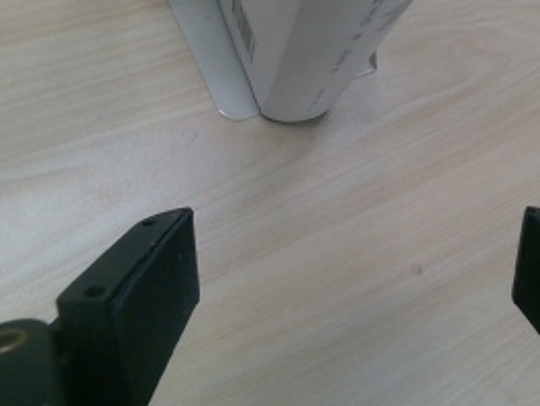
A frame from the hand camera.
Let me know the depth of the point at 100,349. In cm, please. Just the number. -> 6.8
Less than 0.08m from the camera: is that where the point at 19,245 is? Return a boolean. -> False
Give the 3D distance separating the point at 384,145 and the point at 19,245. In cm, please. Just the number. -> 17.2
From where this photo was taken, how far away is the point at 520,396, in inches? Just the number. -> 8.5
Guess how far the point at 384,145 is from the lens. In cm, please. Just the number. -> 22.5
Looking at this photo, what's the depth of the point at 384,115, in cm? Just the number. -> 22.8
